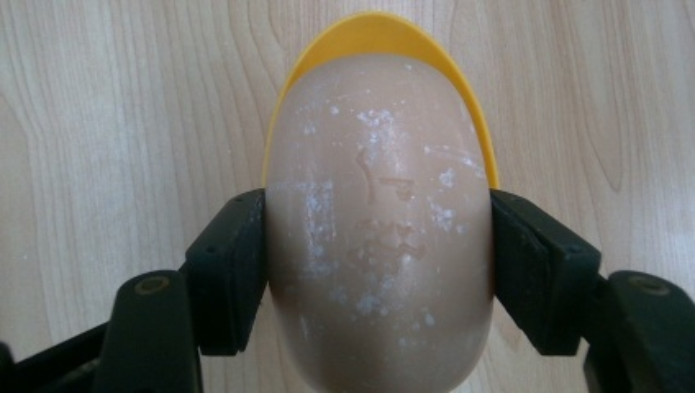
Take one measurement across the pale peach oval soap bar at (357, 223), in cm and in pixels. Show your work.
Actual size ≈ 4.9 cm
Opposite edges: (266, 226), (490, 221)
Size in the image = √((490 - 266)² + (226 - 221)²) = 224 px
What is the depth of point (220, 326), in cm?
6.7
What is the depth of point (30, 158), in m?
0.161
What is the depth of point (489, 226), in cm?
7.7
